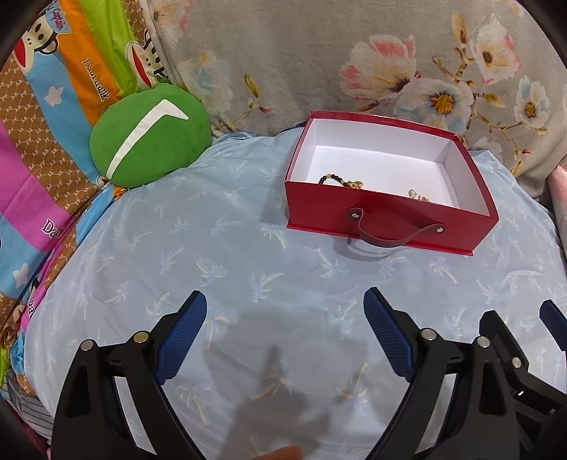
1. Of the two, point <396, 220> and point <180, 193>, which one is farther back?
Point <180, 193> lies farther out.
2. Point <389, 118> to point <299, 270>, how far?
They're about 0.356 m apart.
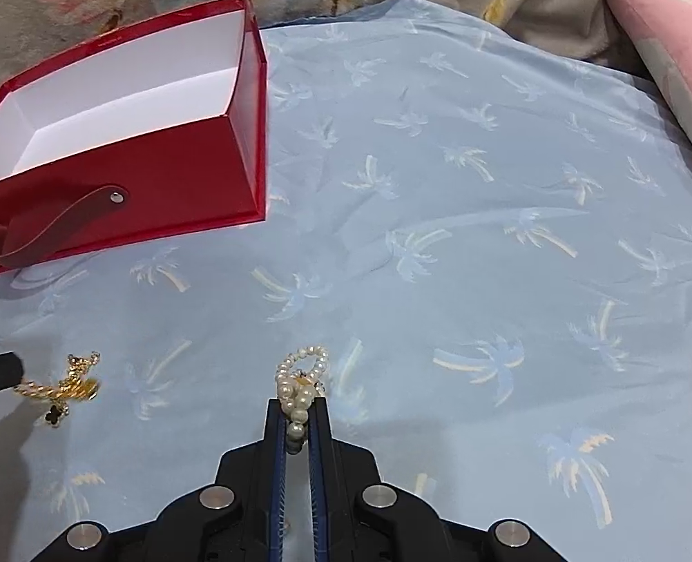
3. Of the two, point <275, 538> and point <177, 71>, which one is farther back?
Point <177, 71> lies farther out.
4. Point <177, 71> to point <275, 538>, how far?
They're about 0.496 m apart.
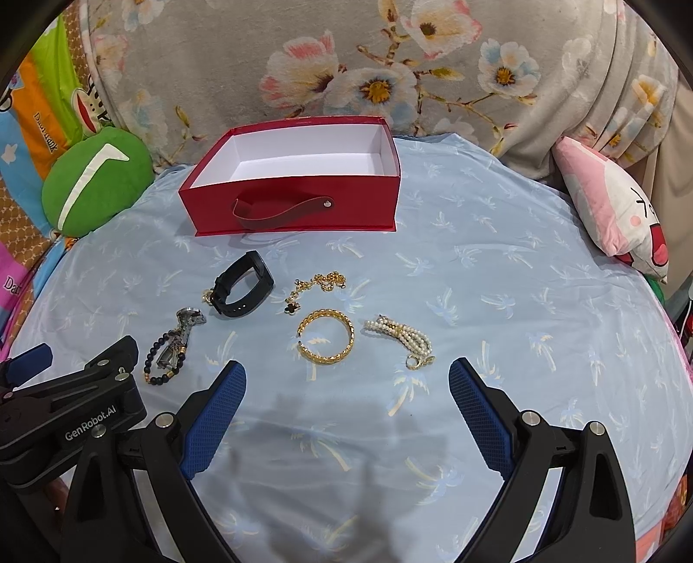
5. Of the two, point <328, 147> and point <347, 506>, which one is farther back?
Point <328, 147> lies farther out.
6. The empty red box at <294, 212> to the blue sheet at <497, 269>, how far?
They're about 0.293 m apart.
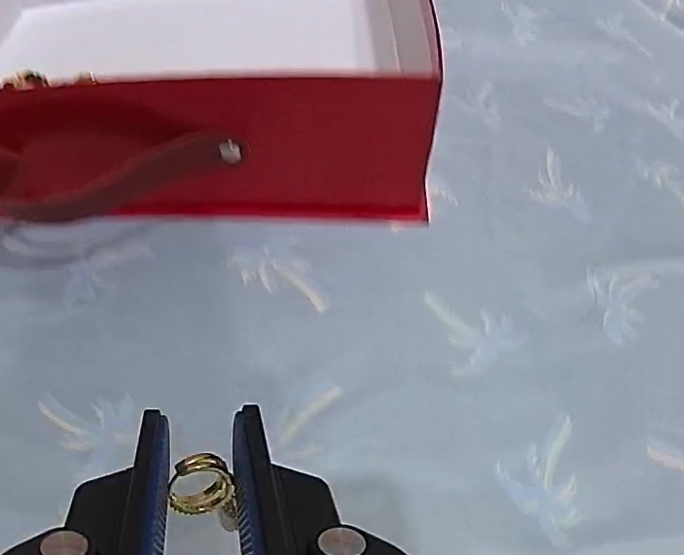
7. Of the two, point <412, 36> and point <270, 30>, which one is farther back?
Point <270, 30> lies farther out.
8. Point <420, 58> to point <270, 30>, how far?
They're about 0.153 m apart.
